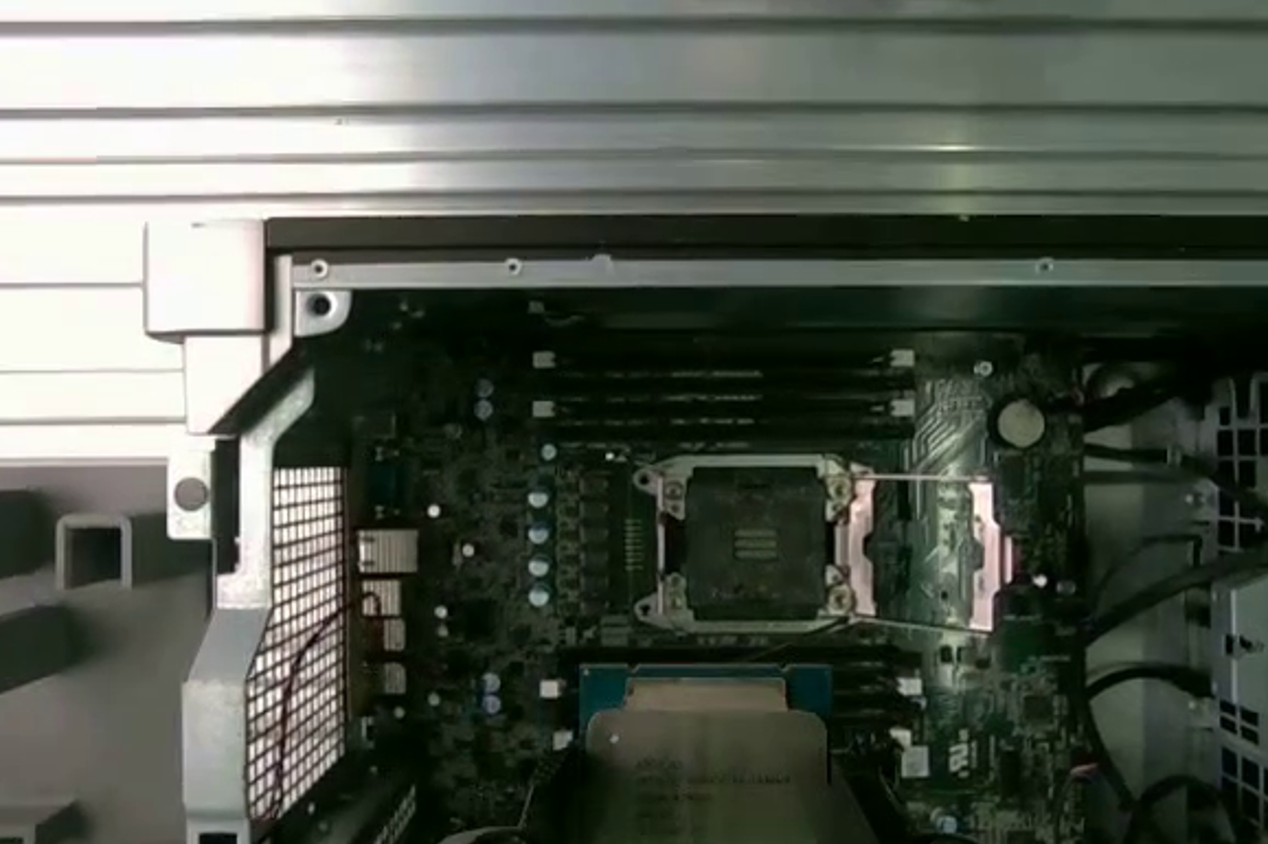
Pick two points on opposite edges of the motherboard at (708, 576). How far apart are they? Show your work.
True size ≈ 30.2 cm
Opposite edges: (359, 550), (1076, 605)
Size in pixels = sqrt((1076 - 359)^2 + (605 - 550)^2) = 719 px
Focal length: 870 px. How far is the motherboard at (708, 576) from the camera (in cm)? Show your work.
Depth = focal length * true size / size in pixels = 870 * 30.2 / 719 = 36.5 cm
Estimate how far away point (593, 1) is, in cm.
39.9
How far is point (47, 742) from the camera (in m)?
0.382
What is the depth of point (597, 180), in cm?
39.8
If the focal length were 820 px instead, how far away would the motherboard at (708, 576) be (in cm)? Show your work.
Depth = focal length * true size / size in pixels = 820 * 30.2 / 719 = 34.4 cm
